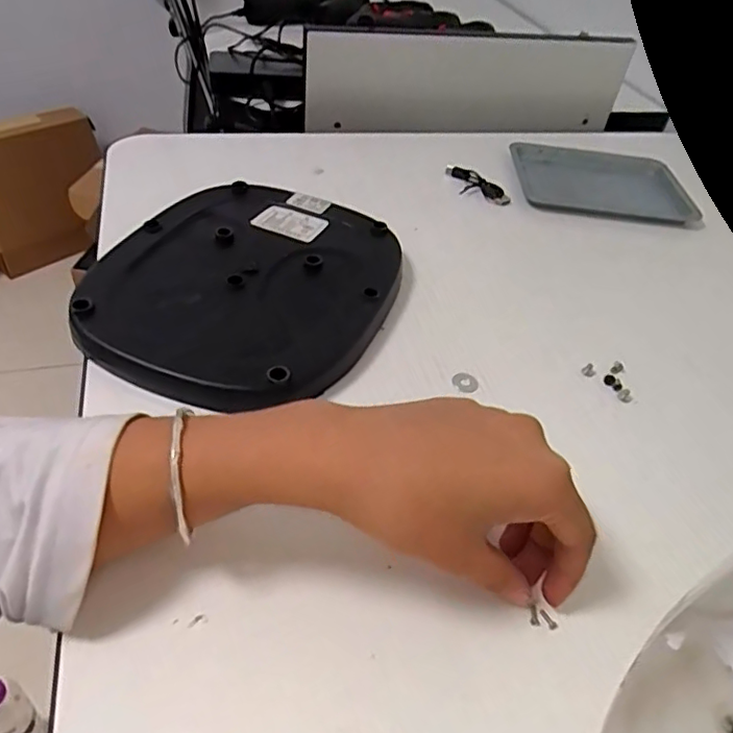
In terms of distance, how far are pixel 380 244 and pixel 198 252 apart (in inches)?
5.12

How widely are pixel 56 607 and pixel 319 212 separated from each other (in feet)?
1.078

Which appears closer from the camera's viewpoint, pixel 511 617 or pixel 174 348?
pixel 511 617

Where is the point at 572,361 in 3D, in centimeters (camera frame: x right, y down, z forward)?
(13.9, -0.4, 40.1)

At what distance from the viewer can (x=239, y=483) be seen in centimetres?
21.9

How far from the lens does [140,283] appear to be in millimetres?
380

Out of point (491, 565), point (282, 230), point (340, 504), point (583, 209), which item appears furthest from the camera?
point (583, 209)

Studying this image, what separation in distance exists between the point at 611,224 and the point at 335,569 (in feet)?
1.405

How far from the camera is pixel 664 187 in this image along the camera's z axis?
23.53 inches

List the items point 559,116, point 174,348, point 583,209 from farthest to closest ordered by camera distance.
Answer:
point 559,116
point 583,209
point 174,348

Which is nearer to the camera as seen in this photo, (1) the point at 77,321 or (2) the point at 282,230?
(1) the point at 77,321

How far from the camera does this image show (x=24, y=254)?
57.21 inches

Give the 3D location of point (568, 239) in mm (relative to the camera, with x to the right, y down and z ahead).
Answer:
(177, -111, 518)

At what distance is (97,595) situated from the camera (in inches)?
10.00

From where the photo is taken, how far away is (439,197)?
550 mm

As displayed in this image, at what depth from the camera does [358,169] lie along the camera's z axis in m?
0.568

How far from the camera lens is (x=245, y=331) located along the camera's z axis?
0.355 meters

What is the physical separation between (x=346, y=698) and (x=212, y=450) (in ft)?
0.380

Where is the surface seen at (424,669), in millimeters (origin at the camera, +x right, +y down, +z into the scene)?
(24, 126, 247)

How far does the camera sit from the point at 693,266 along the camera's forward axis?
0.504 metres

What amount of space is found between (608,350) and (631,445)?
0.275ft

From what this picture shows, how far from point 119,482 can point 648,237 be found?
492 mm

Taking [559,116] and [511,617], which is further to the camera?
[559,116]
